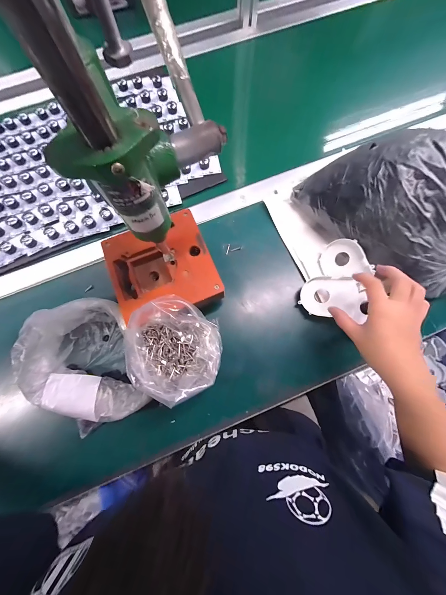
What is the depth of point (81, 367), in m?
0.301
